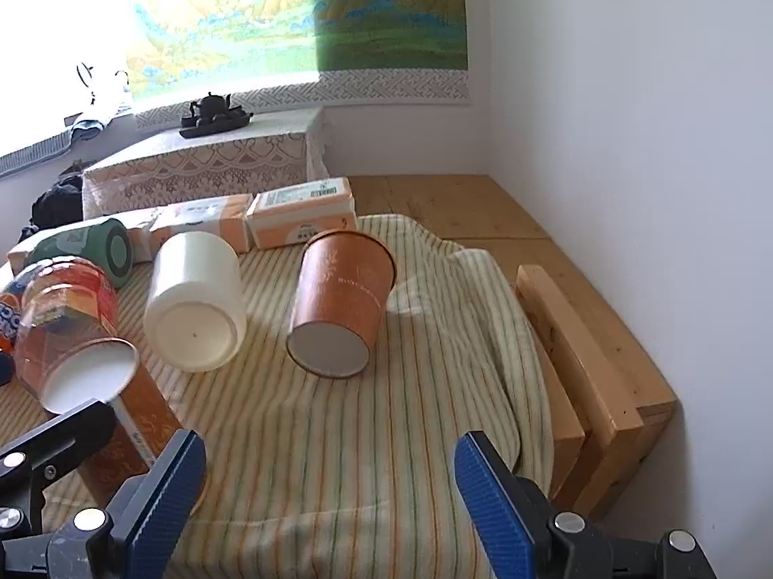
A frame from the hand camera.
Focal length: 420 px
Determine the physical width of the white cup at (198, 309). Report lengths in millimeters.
Close to 66 millimeters.

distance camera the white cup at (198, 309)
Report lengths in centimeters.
Maybe 26.4 centimeters.

